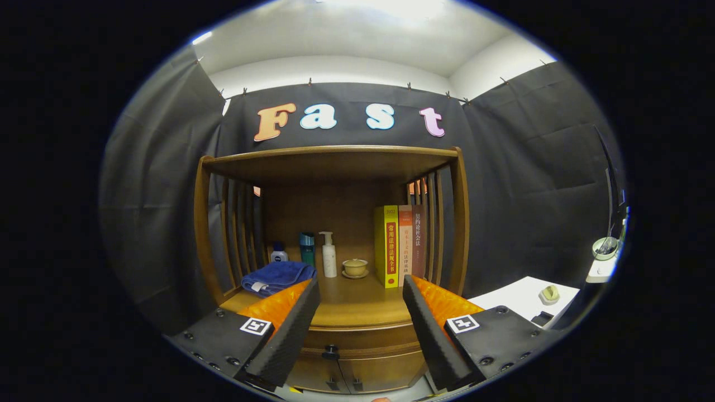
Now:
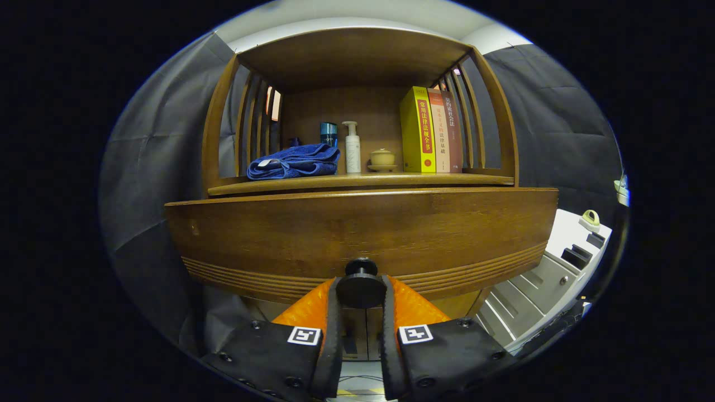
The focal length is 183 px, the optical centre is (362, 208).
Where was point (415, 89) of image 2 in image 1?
[386, 209]
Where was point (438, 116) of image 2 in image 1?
[405, 238]
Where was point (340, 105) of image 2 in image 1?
[317, 205]
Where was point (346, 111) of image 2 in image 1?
[323, 212]
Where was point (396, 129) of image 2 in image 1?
[370, 232]
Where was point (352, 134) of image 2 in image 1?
[328, 244]
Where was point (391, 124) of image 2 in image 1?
[365, 226]
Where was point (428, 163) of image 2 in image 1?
[391, 281]
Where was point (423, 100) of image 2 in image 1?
[392, 223]
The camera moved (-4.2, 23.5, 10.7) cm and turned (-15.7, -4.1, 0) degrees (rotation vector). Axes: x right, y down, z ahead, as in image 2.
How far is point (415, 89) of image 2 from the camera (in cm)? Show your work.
In image 1: (386, 209)
Lens distortion: too large to triangulate
Depth by eye ≈ 37.5 cm
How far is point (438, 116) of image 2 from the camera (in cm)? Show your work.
In image 1: (405, 238)
Lens distortion: too large to triangulate
Depth by eye ≈ 39.3 cm
